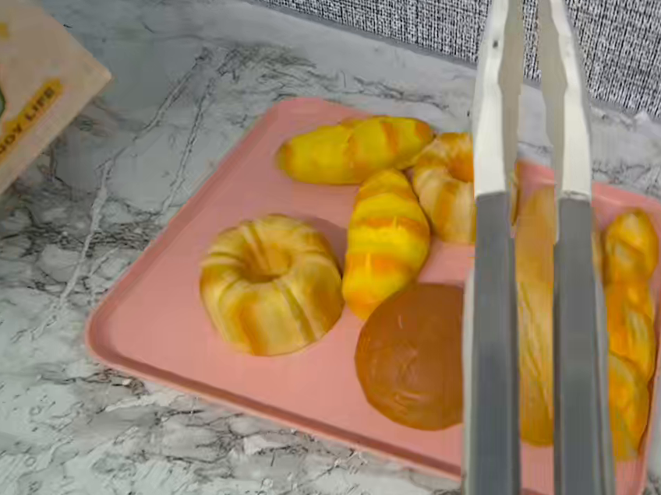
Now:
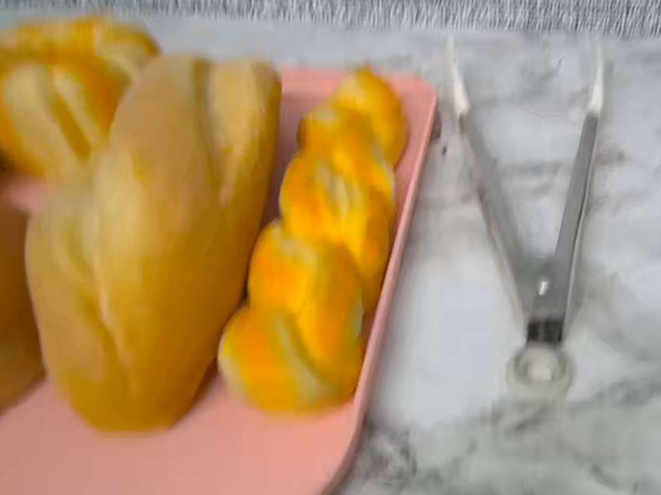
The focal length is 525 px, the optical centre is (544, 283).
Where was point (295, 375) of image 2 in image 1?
[624, 442]
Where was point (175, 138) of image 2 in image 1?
hidden
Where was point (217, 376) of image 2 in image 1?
hidden
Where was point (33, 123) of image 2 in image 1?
[458, 220]
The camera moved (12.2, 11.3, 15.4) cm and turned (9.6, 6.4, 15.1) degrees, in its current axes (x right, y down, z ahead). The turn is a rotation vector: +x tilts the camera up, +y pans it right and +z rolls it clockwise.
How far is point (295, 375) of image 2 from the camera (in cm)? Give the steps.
Same point in image 1: (624, 442)
Lens distortion: small, but non-square pixels can throw off triangulation
Depth ≈ 15.9 cm
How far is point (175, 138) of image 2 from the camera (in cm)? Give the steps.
Same point in image 1: hidden, so can't triangulate
Depth ≈ 19.3 cm
